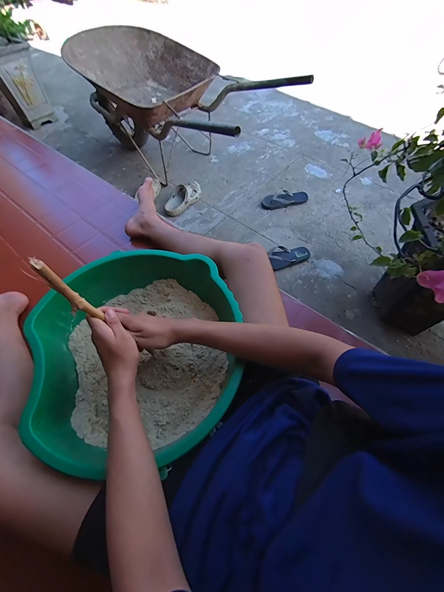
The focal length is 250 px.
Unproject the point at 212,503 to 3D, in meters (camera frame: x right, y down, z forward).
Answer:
(-0.014, 0.300, 0.366)

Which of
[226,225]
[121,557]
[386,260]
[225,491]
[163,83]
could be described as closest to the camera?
[121,557]

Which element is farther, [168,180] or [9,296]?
[168,180]

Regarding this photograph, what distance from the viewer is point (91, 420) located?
0.53m

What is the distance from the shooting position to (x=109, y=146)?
1.86 m

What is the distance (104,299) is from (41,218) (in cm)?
63.6

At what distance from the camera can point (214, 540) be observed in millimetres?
336

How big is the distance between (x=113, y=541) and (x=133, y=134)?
77.75 inches

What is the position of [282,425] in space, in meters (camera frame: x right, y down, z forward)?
(0.096, 0.206, 0.402)

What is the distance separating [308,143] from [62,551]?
214.1 cm

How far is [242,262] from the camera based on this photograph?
61.7 cm

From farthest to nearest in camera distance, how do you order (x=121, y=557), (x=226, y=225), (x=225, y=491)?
(x=226, y=225) > (x=225, y=491) > (x=121, y=557)

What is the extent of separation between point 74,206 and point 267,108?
181.1 cm

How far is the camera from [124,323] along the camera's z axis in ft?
1.59

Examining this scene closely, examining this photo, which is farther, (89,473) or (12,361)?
(12,361)

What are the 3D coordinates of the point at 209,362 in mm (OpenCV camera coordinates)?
(-29, 152, 578)

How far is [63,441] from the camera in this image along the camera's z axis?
44.6cm

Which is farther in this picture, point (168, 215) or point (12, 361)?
point (168, 215)

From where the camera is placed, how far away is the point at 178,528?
0.34 meters

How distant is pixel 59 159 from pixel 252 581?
68.87 inches

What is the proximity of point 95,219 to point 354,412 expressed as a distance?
105.6 cm

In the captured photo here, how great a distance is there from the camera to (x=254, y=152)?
1716mm

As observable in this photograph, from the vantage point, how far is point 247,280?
1.940 feet
